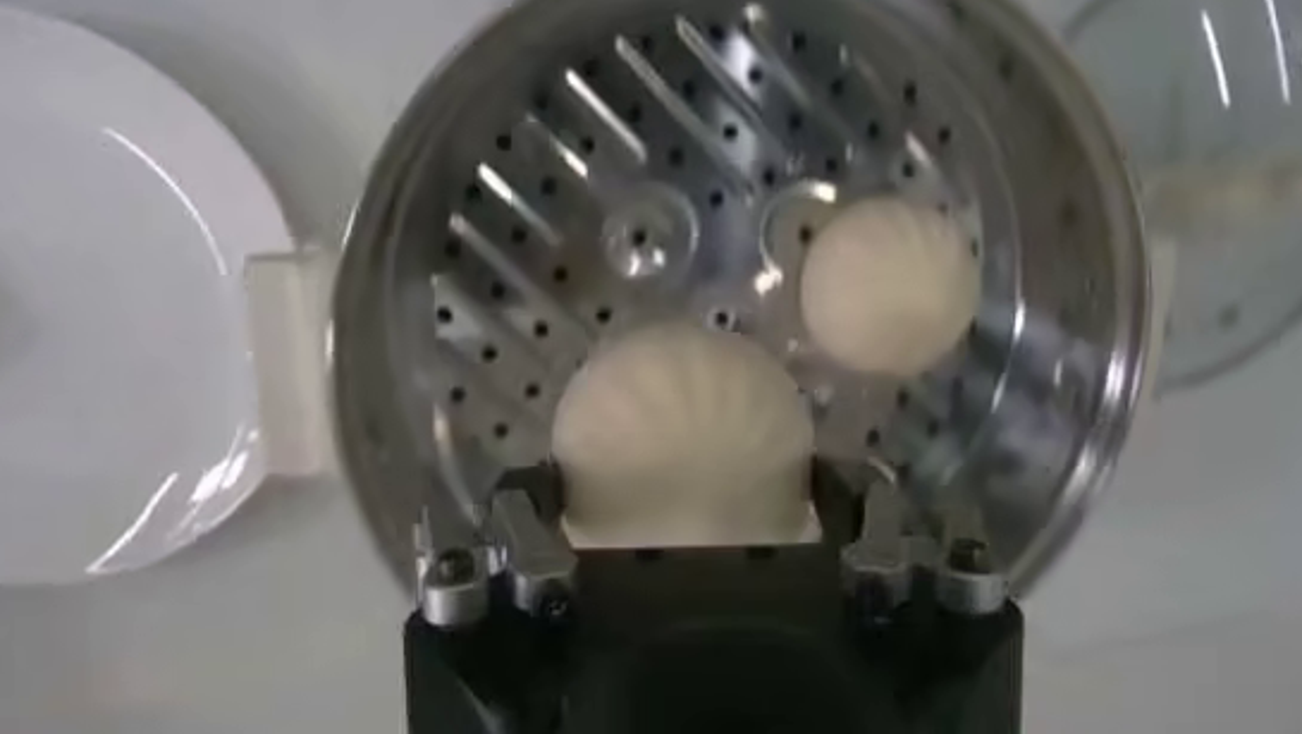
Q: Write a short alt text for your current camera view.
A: A black robot gripper holds a pale, pleated bun over a round metal steamer, with another bun inside.
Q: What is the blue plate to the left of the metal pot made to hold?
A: The plate on the left is white, not blue.
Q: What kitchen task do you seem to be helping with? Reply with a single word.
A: Steaming
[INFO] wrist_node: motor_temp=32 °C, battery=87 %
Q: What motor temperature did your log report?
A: 32 °C
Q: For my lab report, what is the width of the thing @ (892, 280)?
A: Roughly 7.2 cm.
